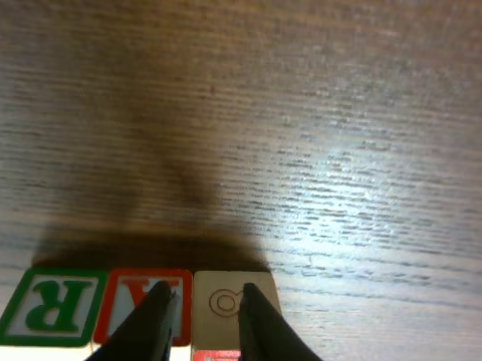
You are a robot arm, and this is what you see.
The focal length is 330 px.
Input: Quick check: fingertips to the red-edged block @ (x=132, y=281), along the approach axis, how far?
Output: ~0.7 in.
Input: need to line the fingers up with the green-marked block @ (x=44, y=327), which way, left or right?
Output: Left.
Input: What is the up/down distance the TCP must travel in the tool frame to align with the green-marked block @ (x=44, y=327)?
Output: Down by 0.5 in.
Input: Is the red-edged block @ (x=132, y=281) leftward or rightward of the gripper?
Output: Left.
